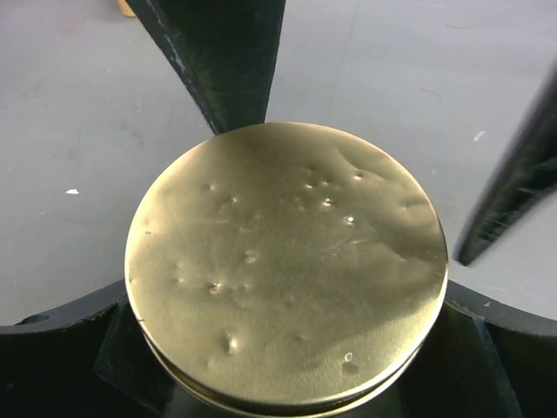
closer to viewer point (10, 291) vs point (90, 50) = Point (10, 291).
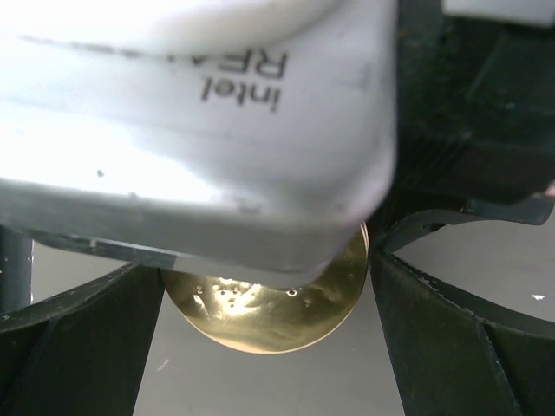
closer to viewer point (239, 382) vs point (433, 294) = Point (433, 294).
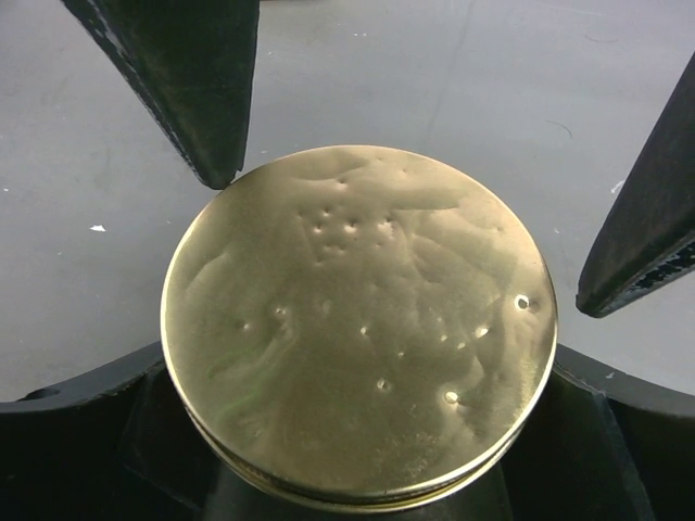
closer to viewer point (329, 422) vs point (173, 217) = Point (329, 422).
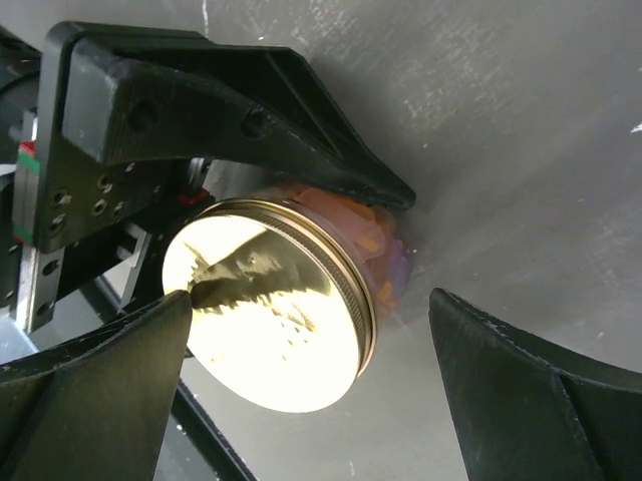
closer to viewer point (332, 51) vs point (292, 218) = Point (292, 218).
